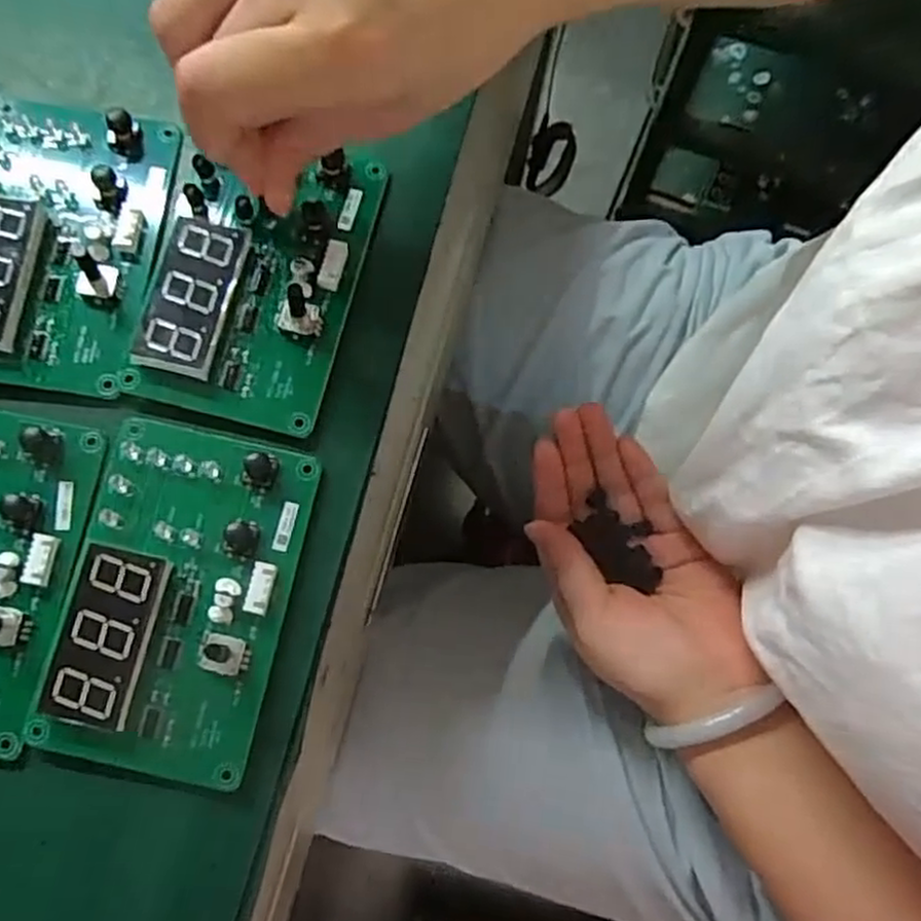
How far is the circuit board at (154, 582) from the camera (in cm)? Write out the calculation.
Endpoints: (213, 430), (125, 772)
True size ≈ 12.4 cm
Size in the image = √((213 - 125)² + (772 - 430)²) = 353 px
Focal length ≈ 750 px
Depth = focal length · true size / size in the image = 750 · 12.4 / 353 = 26.3 cm
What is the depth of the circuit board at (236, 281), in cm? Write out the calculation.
Endpoints: (341, 153), (260, 432)
True size ≈ 11.2 cm
Size in the image = √((341 - 260)² + (432 - 153)²) = 291 px
Depth = focal length · true size / size in the image = 750 · 11.2 / 291 = 28.9 cm
